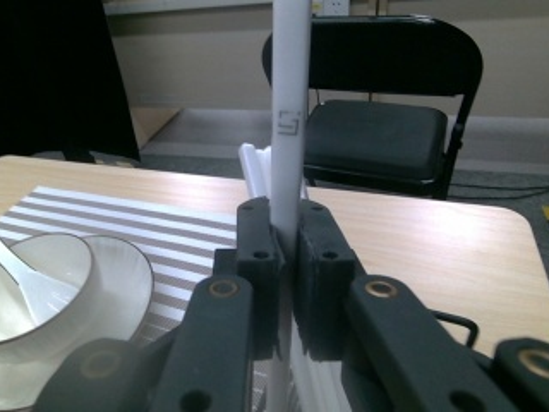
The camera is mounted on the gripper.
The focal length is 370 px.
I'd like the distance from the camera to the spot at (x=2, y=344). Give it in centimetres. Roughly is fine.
Approximately 24 centimetres.
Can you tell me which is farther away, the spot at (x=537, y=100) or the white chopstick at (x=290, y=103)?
My answer is the spot at (x=537, y=100).
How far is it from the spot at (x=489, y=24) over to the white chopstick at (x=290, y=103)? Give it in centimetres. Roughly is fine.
Around 145 centimetres.
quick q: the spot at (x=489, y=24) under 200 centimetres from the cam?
Yep
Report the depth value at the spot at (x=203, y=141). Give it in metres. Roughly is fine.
1.99 metres.
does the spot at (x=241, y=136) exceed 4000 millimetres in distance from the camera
Nope
